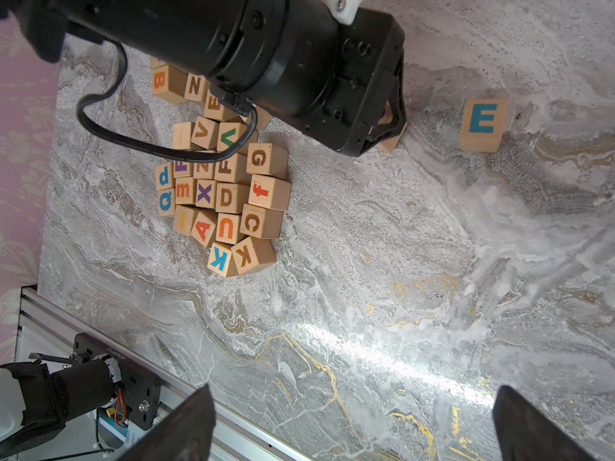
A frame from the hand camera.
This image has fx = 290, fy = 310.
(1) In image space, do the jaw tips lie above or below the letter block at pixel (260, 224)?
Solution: In the picture, the jaw tips are below the letter block at pixel (260, 224).
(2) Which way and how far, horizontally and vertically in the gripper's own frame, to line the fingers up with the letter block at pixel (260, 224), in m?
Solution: It's 0.092 metres left and 0.027 metres down in the gripper's frame.
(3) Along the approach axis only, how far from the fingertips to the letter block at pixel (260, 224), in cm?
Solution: 20.4 centimetres along the approach axis.
